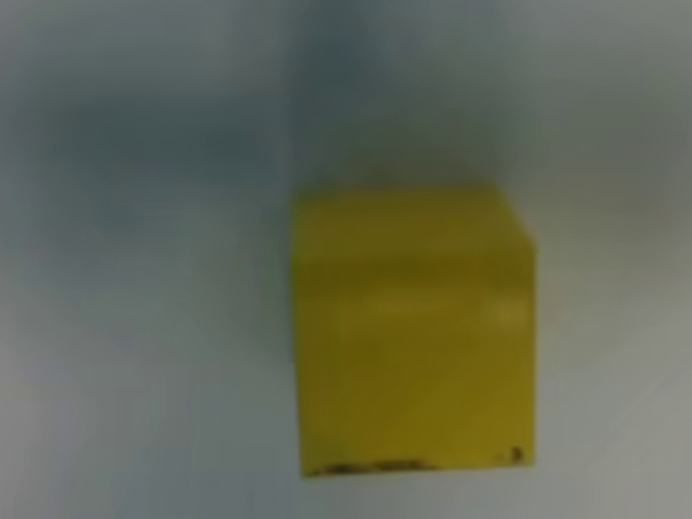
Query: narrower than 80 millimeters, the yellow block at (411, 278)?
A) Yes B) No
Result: A) Yes
